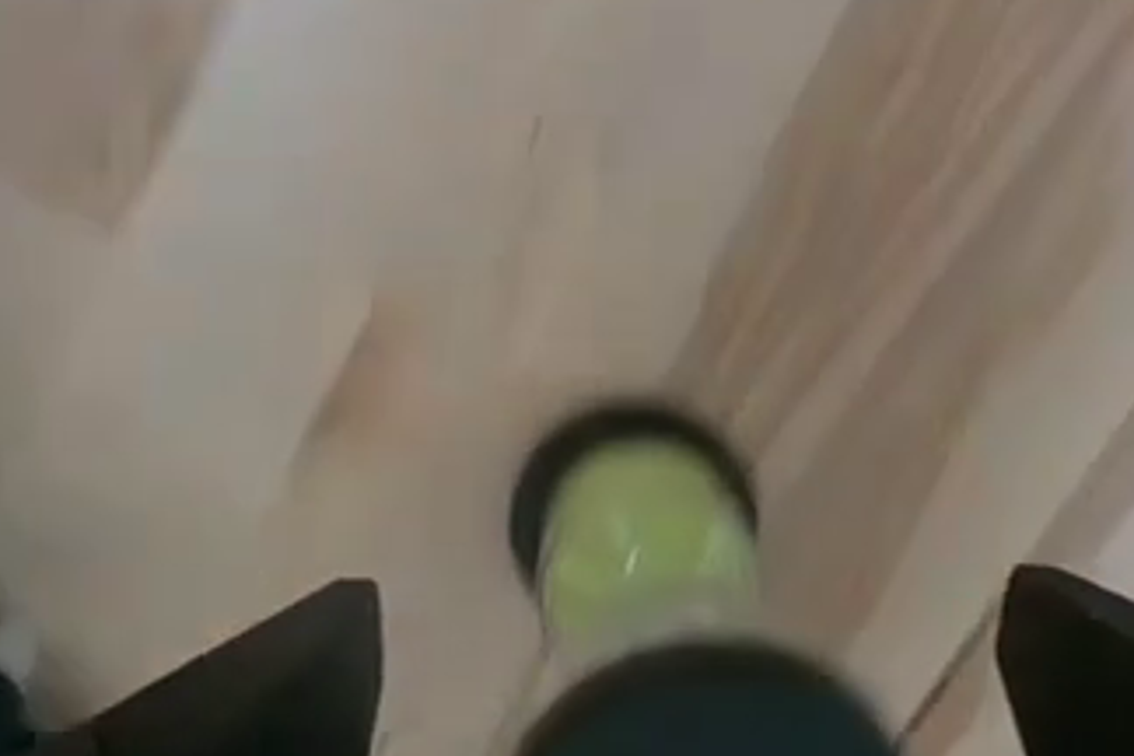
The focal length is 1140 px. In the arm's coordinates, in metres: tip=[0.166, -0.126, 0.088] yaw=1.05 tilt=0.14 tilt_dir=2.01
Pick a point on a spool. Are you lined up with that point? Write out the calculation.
Spool: at (684, 698)
Spot straight below the gripper: (614, 390)
Gap right in the image: about -0.001 m
Gap up in the image: about -0.013 m
Image right, in the arm's axes = (cos(yaw), sin(yaw)) = (cos(1.05), sin(1.05)) = (0.498, 0.867)
Image up, in the arm's axes = (-sin(yaw), cos(yaw)) = (-0.867, 0.498)
Move = gap right * image right + gap up * image up = -0.001 * (0.498, 0.867) + (-0.013) * (-0.867, 0.498) = (0.011, -0.007) m
Goal = tip + move = (0.166, -0.126) + (0.011, -0.007) = (0.177, -0.133) m
Length of the move = sqrt(0.011^2 + (-0.007)^2) = 0.013 m
Lined up (within 0.02 m)? 0.013 < 0.02, so yes
